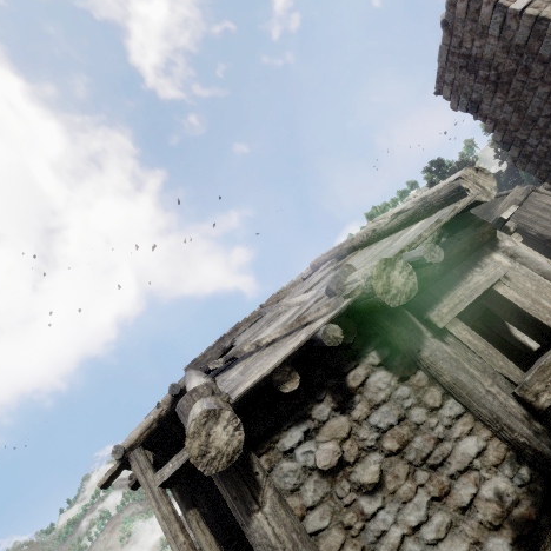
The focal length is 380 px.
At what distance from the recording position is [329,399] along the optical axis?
4.42m

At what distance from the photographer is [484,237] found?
5.53m

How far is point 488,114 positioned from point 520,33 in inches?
137

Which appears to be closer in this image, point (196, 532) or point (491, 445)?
point (491, 445)

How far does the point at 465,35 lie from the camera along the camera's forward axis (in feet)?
42.2

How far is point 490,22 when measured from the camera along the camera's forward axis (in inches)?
468

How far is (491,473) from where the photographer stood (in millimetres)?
3849

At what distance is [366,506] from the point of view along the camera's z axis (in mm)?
3787

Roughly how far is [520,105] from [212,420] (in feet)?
49.9

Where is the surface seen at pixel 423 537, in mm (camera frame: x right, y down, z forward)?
(1379, 2454, 3602)

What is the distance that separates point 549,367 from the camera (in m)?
4.42

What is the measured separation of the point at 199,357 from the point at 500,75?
13567 millimetres

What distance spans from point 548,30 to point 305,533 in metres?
14.0

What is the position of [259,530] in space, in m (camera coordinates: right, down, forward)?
(-0.16, 2.43, 3.63)

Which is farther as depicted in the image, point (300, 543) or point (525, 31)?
point (525, 31)

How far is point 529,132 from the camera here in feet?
45.5

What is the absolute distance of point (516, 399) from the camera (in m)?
4.35

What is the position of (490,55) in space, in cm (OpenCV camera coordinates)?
(718, -736, 1275)

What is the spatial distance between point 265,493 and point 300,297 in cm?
390

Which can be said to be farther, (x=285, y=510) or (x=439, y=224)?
(x=439, y=224)

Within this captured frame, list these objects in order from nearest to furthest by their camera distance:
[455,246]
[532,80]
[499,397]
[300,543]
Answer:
[300,543] < [499,397] < [455,246] < [532,80]

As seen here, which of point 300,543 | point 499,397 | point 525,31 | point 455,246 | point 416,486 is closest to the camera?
point 300,543

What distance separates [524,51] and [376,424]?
13.2 meters
